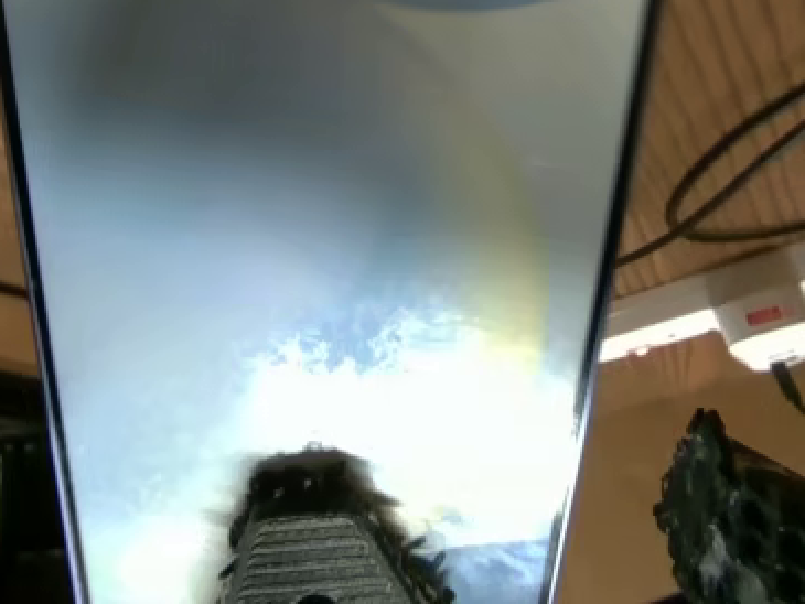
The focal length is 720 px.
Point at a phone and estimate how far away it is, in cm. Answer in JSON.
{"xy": [265, 186], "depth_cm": 7.6}
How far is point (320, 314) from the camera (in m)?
0.083
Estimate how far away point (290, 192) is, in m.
0.076
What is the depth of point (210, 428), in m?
0.094
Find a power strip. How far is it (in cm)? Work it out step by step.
Pixel: (750, 303)
Endpoints: (739, 261), (772, 361)
Apparent size = √((772 − 739)² + (361 − 261)²) = 105 px
True size ≈ 6.2 cm
Depth = focal length × true size / apparent size = 720 × 6.2 / 105 = 42.5 cm
